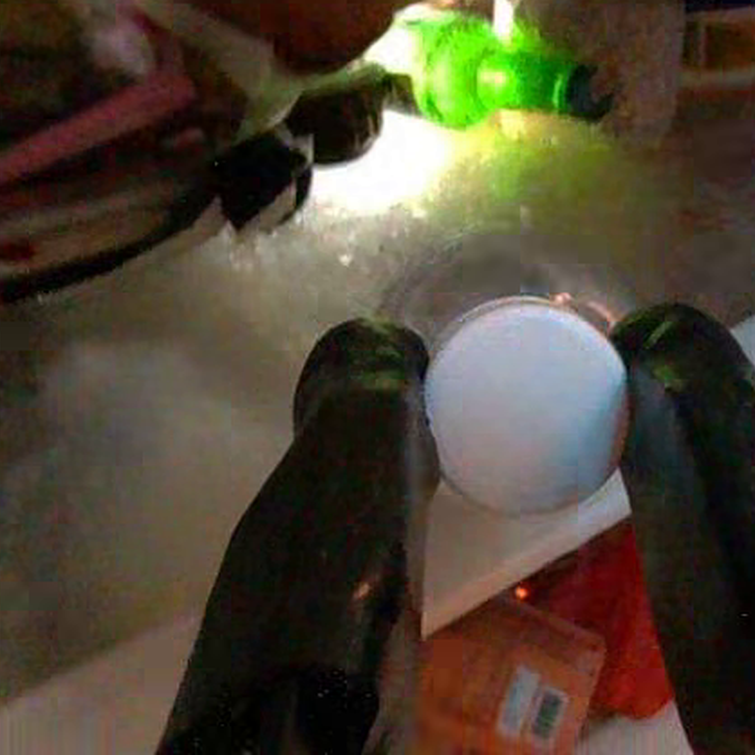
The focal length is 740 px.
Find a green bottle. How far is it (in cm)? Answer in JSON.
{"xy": [490, 69], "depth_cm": 40.9}
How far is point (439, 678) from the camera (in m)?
0.31
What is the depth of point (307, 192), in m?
0.34
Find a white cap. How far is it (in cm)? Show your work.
Pixel: (526, 401)
Opposite edges: (525, 295), (525, 513)
Size in pixels = 513 - 295 = 218 px
Real size ≈ 2.8 cm
Depth = focal length * real size / size in pixels = 740 * 2.8 / 218 = 9.5 cm
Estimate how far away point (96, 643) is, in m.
0.18
